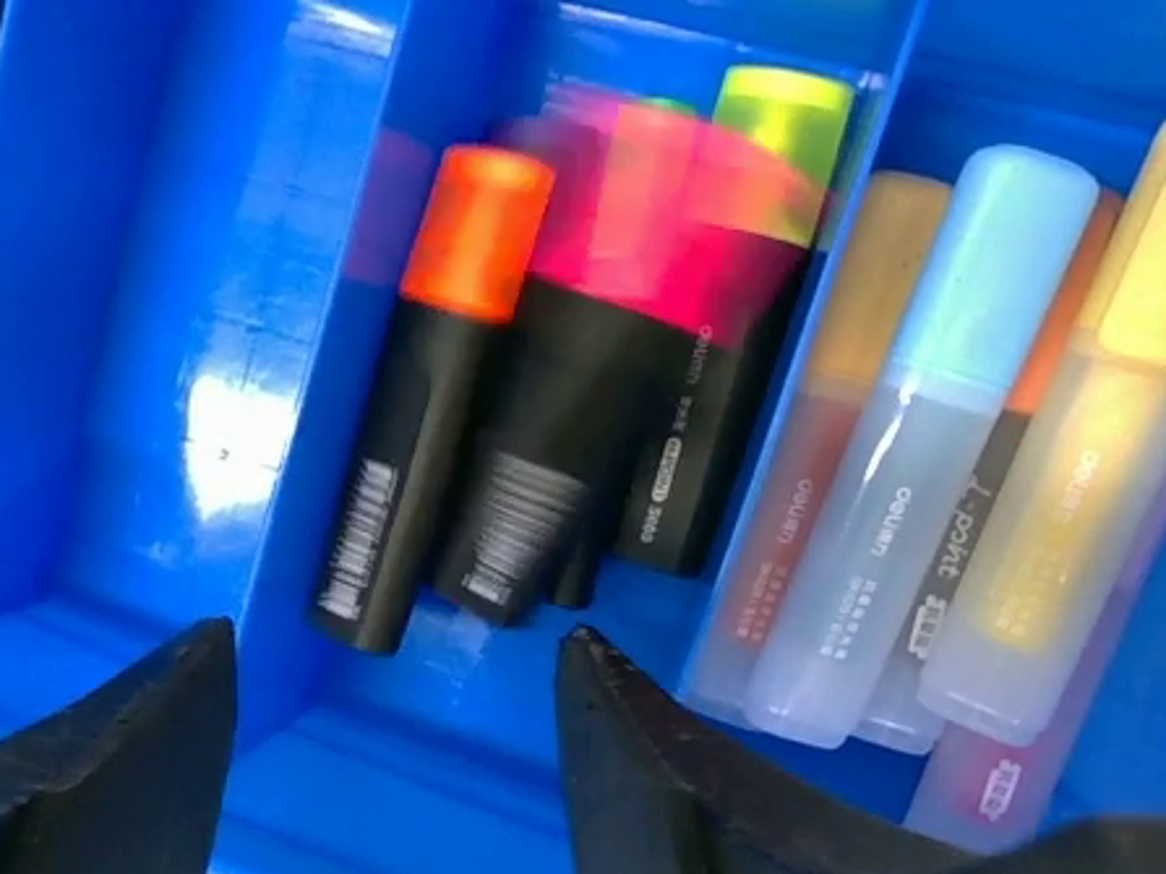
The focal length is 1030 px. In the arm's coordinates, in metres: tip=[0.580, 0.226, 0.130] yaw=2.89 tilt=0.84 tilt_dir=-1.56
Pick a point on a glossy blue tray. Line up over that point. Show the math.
Glossy blue tray: at (238, 76)
Going straight down, the gripper lands at: (497, 585)
Error right in the image: about -0.071 m
Error up in the image: about 0.118 m
Image right, in the arm's axes = (cos(yaw), sin(yaw)) = (cos(2.89), sin(2.89)) = (-0.969, 0.249)
Image up, in the arm's axes = (-sin(yaw), cos(yaw)) = (-0.249, -0.969)
Move = error right * image right + error up * image up = -0.071 * (-0.969, 0.249) + 0.118 * (-0.249, -0.969) = (0.039, -0.132) m
Goal = tip + move = (0.580, 0.226) + (0.039, -0.132) = (0.619, 0.094) m
Distance to move = sqrt(0.039^2 + (-0.132)^2) = 0.138 m
Lined up before moving (within 0.02 m)? 0.138 >= 0.02, so no
